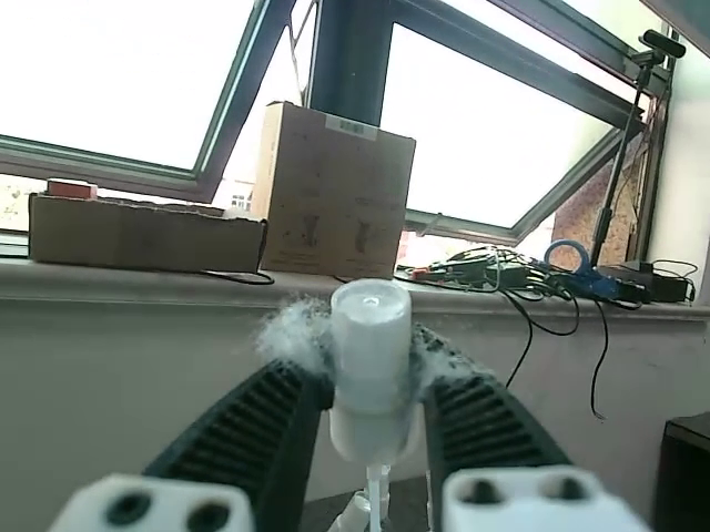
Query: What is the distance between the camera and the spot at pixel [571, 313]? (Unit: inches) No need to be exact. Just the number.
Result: 29
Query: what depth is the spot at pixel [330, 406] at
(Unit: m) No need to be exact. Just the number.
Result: 0.12
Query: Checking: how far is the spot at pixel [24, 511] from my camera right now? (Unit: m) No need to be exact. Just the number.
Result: 0.43
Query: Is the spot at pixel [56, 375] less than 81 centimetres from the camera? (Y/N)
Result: Y
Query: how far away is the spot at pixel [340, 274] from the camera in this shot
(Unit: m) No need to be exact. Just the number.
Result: 0.57
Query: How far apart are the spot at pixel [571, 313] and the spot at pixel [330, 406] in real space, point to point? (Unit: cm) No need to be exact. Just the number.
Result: 69
